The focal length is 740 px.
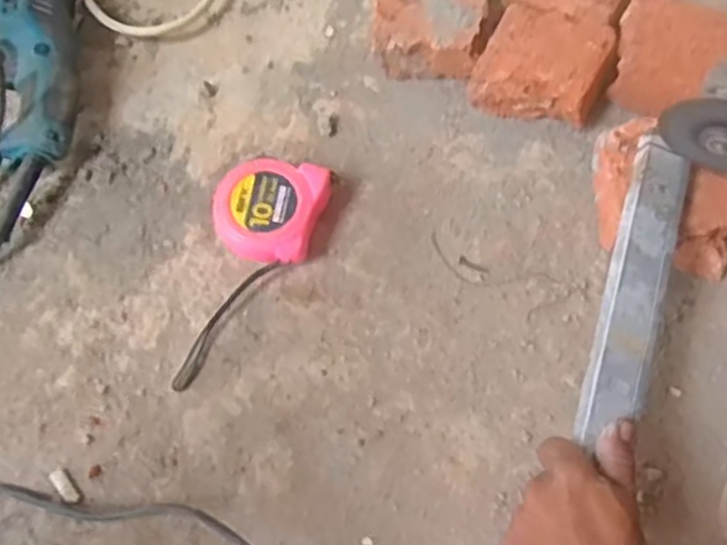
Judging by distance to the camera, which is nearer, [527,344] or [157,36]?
[527,344]

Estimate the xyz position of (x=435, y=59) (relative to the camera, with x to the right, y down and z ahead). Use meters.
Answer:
(0.066, -0.190, 0.658)

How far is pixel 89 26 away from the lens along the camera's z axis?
2.483 feet

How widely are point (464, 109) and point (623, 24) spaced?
155 millimetres

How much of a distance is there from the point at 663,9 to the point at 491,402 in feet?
1.224

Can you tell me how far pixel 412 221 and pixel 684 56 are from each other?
0.271 m

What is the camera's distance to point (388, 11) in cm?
66.0

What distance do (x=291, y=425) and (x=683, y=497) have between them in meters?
0.296

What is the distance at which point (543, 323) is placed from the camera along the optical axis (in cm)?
58.6

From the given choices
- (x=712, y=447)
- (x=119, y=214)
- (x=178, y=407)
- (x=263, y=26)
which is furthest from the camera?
(x=263, y=26)

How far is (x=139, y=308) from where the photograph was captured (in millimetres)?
629

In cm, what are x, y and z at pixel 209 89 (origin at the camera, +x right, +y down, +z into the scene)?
(-14.2, -17.0, 70.0)

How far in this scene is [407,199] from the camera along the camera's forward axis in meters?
0.648

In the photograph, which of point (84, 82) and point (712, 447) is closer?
point (712, 447)

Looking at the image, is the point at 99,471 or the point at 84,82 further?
the point at 84,82

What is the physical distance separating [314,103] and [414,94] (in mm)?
94

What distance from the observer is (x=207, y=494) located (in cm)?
56.1

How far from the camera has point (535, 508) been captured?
0.436m

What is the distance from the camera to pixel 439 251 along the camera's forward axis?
62.4 centimetres

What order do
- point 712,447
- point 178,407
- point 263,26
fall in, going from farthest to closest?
point 263,26
point 178,407
point 712,447

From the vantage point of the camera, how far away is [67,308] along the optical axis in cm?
63.7

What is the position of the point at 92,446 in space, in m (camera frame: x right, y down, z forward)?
(-0.208, 0.135, 0.587)

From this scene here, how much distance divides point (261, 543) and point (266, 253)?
0.722ft
